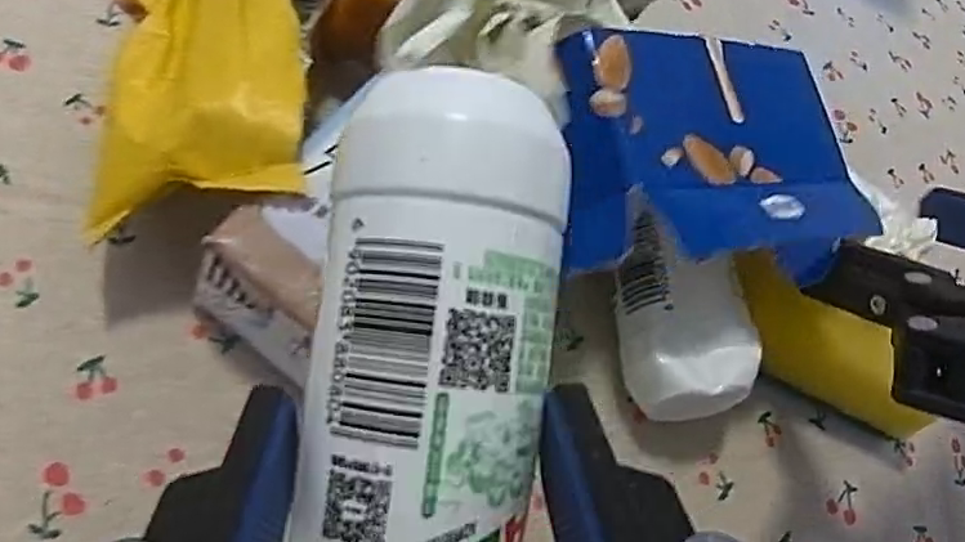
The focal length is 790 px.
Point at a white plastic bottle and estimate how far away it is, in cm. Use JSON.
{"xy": [451, 171], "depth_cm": 11.2}
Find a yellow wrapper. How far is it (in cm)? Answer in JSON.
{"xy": [208, 77], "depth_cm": 19.1}
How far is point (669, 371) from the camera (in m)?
0.199
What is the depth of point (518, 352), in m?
0.110
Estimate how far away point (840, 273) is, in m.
0.198
